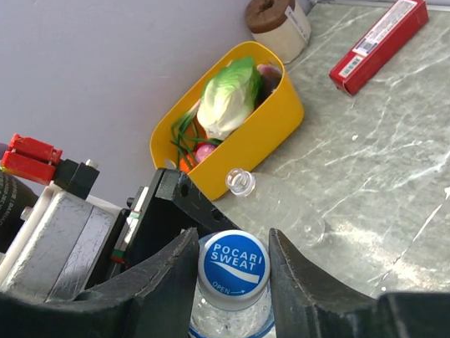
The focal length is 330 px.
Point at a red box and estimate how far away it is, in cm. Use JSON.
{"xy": [407, 16], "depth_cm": 55.5}
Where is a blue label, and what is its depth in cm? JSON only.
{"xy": [235, 261], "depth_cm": 13.6}
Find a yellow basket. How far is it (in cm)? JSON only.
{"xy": [274, 120], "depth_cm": 59.0}
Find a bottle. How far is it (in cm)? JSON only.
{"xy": [242, 309], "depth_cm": 13.8}
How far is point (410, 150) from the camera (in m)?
0.498
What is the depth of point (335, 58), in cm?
67.1
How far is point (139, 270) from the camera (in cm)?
9.4
